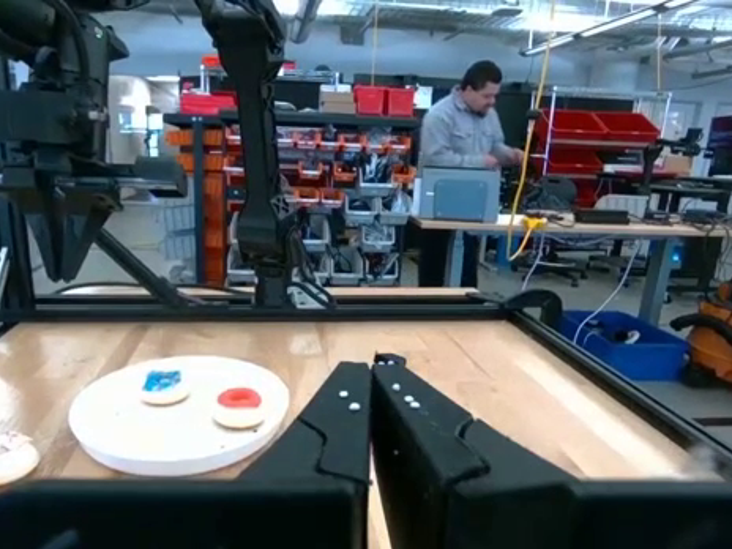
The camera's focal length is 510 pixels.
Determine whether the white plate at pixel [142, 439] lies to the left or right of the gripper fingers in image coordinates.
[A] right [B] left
B
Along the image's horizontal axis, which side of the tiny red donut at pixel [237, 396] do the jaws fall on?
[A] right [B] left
A
